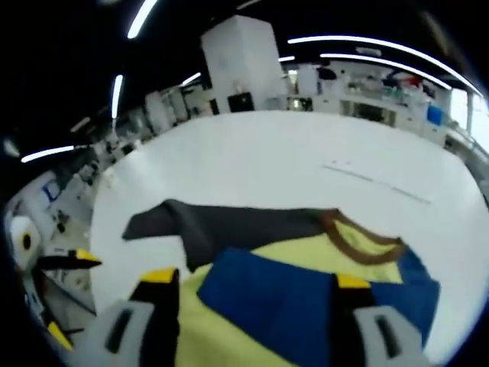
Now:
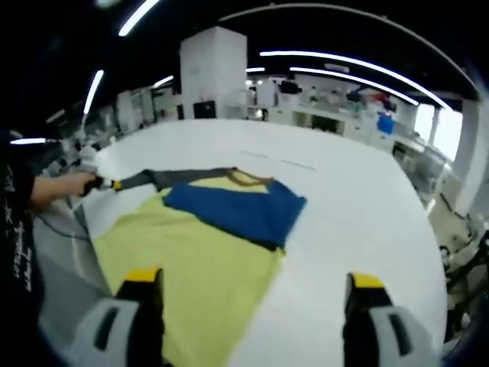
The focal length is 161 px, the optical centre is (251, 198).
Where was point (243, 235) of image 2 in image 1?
out of view
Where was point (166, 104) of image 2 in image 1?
[198, 100]
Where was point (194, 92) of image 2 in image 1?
[226, 86]
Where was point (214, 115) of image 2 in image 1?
[252, 108]
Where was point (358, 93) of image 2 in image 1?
[394, 78]
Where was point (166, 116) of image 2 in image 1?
[200, 112]
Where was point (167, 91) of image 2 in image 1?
[197, 87]
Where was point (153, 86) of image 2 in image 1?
[182, 84]
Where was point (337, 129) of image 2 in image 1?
[384, 119]
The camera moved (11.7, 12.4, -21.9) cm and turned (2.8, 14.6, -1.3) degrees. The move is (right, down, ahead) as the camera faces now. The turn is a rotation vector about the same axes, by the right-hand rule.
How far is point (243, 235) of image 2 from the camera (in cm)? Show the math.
Same point in image 1: out of view, so can't triangulate
Estimated depth ≈ 27.5 cm
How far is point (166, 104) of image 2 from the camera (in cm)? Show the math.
Same point in image 1: (198, 100)
Lens distortion: too large to triangulate
Estimated depth ≈ 443.2 cm
